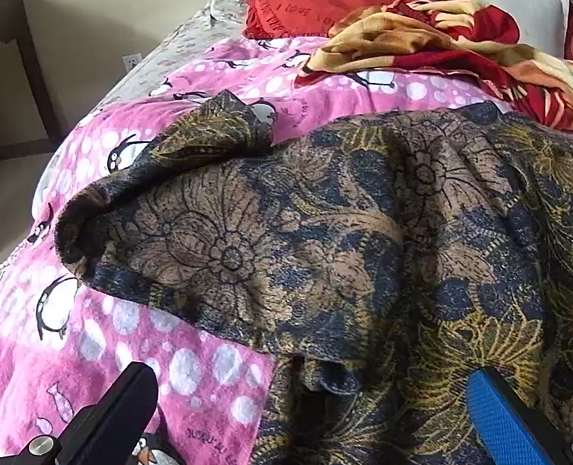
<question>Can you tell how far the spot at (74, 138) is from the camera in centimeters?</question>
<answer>33.3 centimeters.</answer>
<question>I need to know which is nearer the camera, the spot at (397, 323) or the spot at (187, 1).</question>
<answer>The spot at (397, 323).</answer>
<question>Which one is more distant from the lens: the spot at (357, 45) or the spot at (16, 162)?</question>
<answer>The spot at (16, 162).</answer>
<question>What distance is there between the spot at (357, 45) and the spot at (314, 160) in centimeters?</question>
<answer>16.3 centimeters.</answer>
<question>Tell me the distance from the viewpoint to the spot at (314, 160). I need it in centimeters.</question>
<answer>23.7 centimeters.</answer>
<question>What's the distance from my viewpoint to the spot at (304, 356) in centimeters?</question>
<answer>18.4 centimeters.</answer>
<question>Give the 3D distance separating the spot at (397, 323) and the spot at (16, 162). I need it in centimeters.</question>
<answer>207.3 centimeters.</answer>
